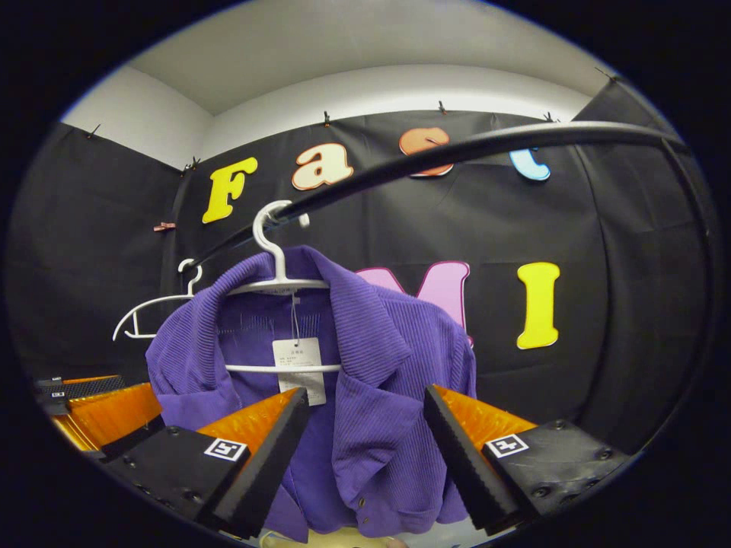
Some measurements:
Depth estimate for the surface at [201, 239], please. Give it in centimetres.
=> 80.4
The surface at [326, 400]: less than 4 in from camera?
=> no
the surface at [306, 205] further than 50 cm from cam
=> no
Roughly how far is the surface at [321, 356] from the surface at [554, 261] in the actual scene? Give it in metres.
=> 0.728
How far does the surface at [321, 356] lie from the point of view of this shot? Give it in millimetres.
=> 233
